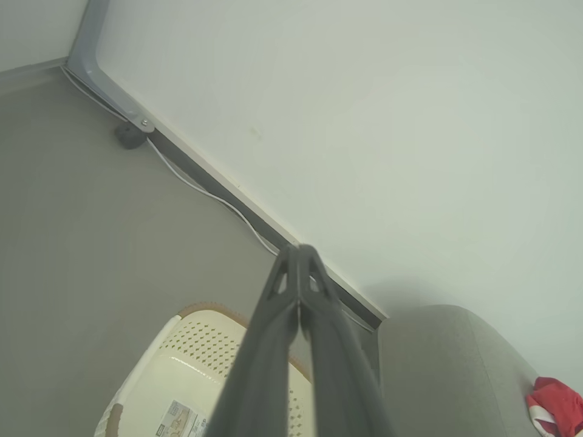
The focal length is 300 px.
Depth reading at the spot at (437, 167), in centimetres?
62.7
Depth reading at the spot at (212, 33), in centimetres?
58.7
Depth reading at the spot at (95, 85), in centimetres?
63.6
